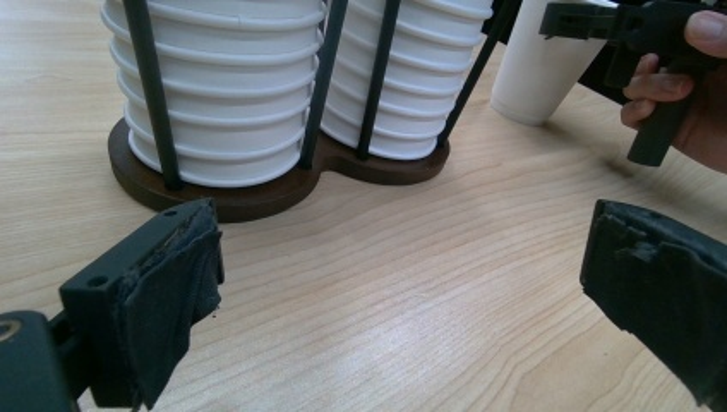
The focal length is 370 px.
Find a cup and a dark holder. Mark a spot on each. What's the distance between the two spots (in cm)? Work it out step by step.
Cup: at (535, 72), depth ~ 32.7 cm
Dark holder: at (259, 193), depth ~ 17.6 cm
Difference in the image plane ~ 23.0 cm
Depth difference = 32.7 - 17.6 = 15.1 cm
Straight-line distance = sqrt(difference in the image plane**2 + depth difference**2) = sqrt(23.0**2 + 15.1**2) = 27.5 cm
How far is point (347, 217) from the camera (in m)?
0.19
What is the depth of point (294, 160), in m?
0.19
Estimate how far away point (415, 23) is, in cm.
17.5
